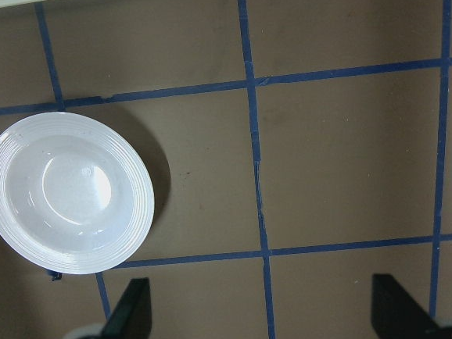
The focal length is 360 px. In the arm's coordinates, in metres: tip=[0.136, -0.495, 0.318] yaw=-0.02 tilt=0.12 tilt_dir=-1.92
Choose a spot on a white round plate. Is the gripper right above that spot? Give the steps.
White round plate: pixel (69, 191)
Spot straight below the gripper: (250, 147)
Gap right in the picture ≈ -0.247 m
Gap up in the picture ≈ -0.058 m
Picture right, in the arm's axes = (cos(yaw), sin(yaw)) = (cos(-0.02), sin(-0.02)) = (1.000, -0.020)
Picture up, in the arm's axes = (-sin(yaw), cos(yaw)) = (0.020, 1.000)
Move = gap right × picture right + gap up × picture up = -0.247 × (1.000, -0.020) + (-0.058) × (0.020, 1.000) = (-0.248, -0.053) m
Target = tip + move = (0.136, -0.495) + (-0.248, -0.053) = (-0.112, -0.548) m
Distance to move = √((-0.248)² + (-0.053)²) = 0.254 m
Lined up (within 0.02 m)? 0.254 ≥ 0.02, so no
